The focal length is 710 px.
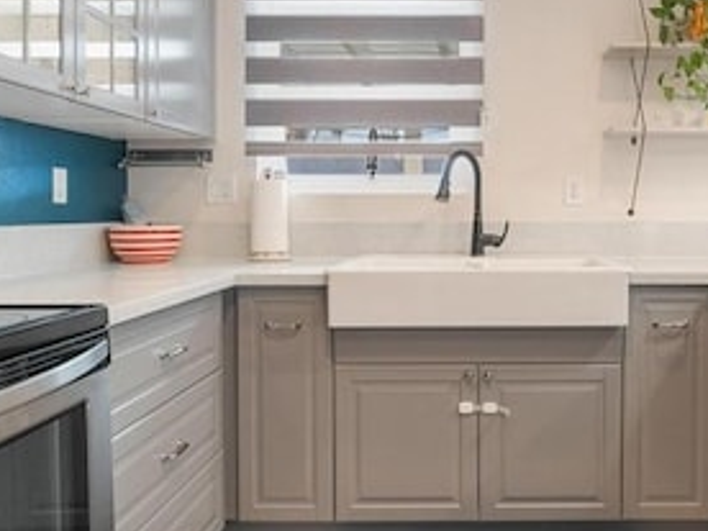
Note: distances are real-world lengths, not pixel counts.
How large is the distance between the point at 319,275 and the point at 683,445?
1256 mm

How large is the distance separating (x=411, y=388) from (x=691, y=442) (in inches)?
35.2

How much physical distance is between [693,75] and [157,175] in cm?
212

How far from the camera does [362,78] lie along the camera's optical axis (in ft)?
9.08

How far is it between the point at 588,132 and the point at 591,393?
1.10 meters

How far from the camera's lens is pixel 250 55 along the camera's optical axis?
9.41 feet

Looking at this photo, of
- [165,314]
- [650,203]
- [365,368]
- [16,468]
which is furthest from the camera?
[650,203]

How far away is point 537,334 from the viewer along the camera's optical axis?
2.13 metres

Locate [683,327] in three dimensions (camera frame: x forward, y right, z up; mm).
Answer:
(2092, 1041, -196)

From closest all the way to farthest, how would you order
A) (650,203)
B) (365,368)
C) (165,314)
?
(165,314), (365,368), (650,203)

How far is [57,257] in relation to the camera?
7.75 ft

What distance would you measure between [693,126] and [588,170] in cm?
45

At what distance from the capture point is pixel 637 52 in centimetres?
254

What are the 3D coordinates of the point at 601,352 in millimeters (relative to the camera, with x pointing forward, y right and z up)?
(2112, 775, -271)

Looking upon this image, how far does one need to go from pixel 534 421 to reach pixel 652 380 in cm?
39

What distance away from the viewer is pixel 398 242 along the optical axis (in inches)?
111

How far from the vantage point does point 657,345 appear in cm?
210

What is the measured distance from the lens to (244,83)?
2872 mm

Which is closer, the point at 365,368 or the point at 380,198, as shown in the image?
the point at 365,368

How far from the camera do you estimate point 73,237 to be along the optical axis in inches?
96.7

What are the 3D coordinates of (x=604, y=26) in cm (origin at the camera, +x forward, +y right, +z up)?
(263, 100, 95)

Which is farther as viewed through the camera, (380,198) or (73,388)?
(380,198)

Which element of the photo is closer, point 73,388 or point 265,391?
point 73,388
